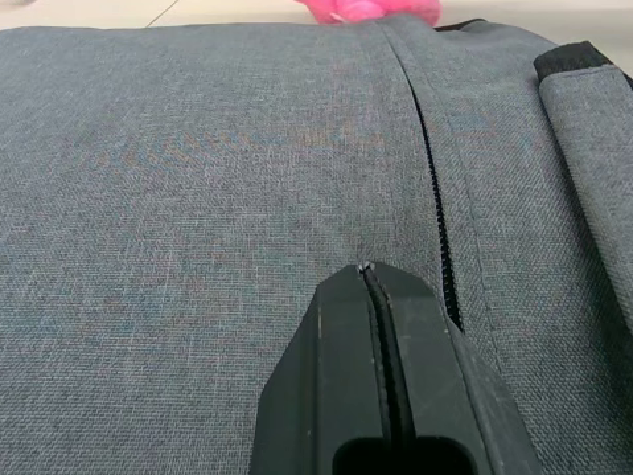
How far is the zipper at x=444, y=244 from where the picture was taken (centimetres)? Looks like 10.6 cm.
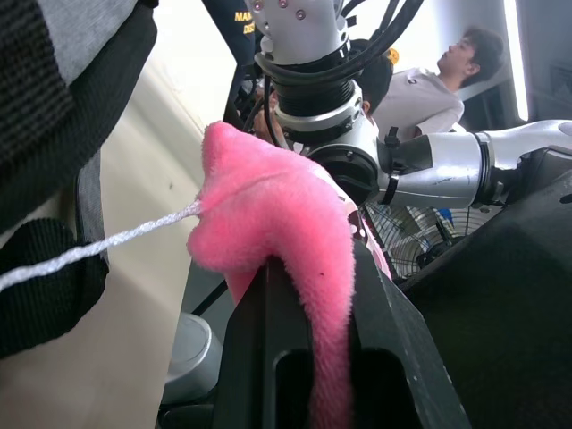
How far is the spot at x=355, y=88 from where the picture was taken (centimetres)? Looks like 25.4 cm.
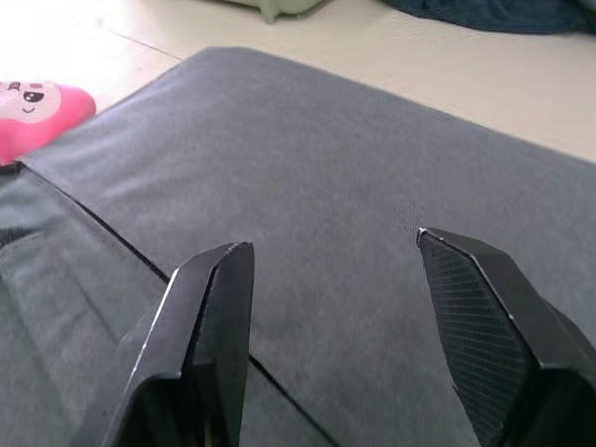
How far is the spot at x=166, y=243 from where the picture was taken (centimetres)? Looks like 18.6 cm.
